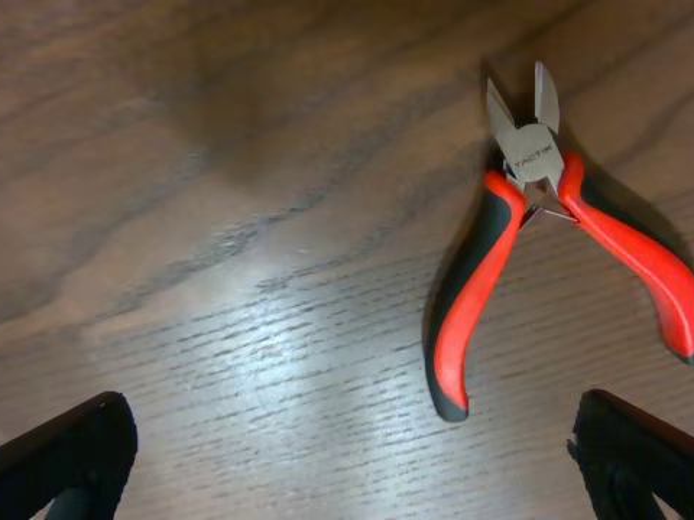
Taking pixel (683, 434) as the reference, pixel (647, 48) is farther away by 5 centimetres.
Measured in 3D, the distance from pixel (495, 88) to pixel (683, 434) is 9 centimetres.
The depth of pixel (58, 58) is 12 centimetres.
Between pixel (495, 88) and pixel (77, 432), the one more in the foreground is pixel (77, 432).
The range from the camera to pixel (25, 23) is 12 centimetres.
